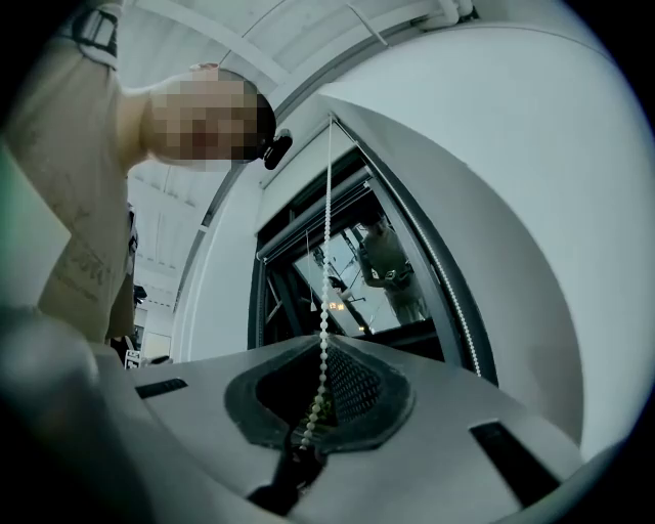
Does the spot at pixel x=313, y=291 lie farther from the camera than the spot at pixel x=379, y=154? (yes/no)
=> yes
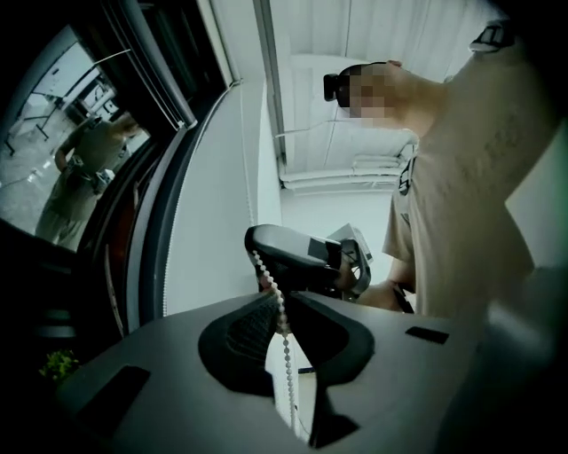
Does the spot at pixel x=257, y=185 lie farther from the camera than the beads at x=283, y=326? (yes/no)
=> yes
